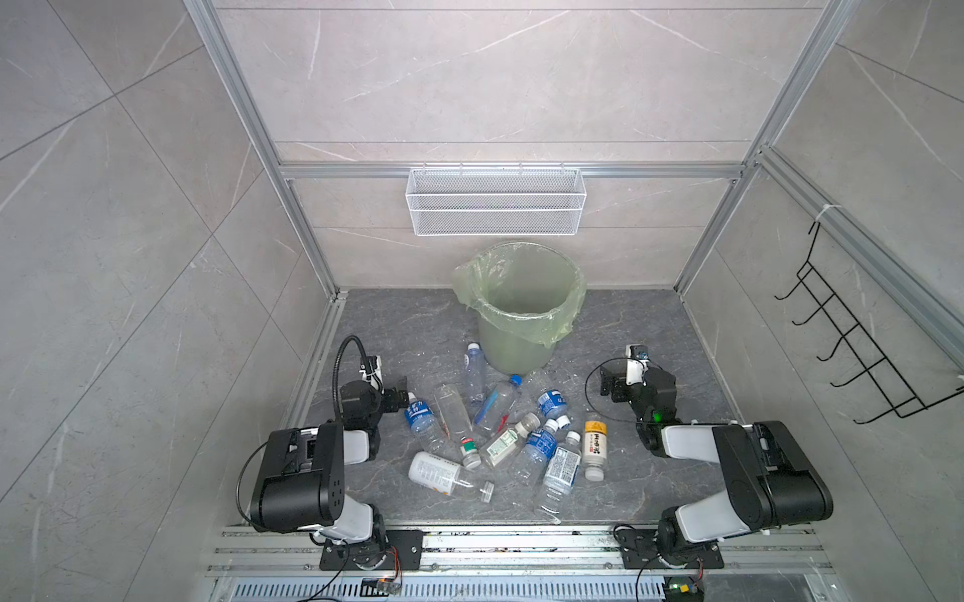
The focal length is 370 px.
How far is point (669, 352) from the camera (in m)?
1.073
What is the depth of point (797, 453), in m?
0.477
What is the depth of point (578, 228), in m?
0.941
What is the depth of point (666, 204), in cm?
102.9
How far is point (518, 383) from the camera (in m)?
0.974
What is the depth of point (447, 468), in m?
0.798
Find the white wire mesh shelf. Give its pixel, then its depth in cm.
(492, 206), 95.3 cm
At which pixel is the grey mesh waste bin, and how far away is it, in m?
(511, 352), 0.872 m
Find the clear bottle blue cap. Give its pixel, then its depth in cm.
(499, 399), 95.7 cm
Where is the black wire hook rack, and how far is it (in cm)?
(825, 299), 73.9 cm
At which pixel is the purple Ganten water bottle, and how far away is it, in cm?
(475, 364), 102.8 cm
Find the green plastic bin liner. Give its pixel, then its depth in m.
(531, 288), 1.045 m
